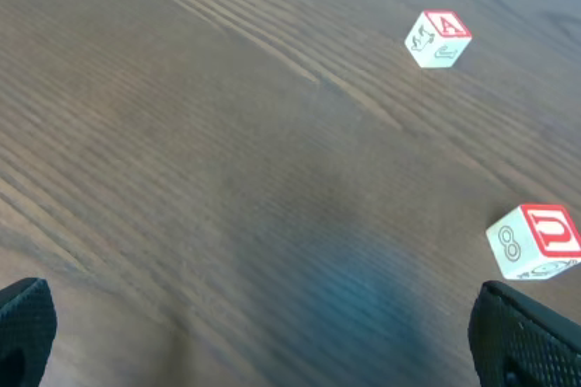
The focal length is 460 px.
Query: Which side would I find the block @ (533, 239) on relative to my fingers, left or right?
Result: Right.
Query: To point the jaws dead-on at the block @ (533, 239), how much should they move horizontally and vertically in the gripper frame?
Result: 14.1 centimetres right, 7.3 centimetres down.
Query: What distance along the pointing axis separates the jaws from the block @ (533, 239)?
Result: About 11.5 centimetres.
